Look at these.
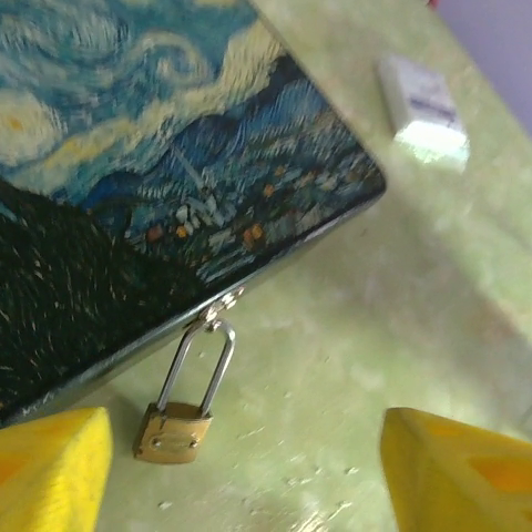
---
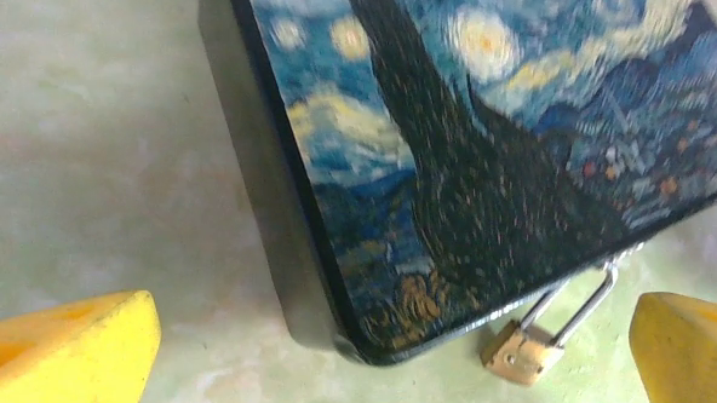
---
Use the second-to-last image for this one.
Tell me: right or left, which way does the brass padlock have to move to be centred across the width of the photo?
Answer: right
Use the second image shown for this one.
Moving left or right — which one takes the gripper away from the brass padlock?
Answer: left
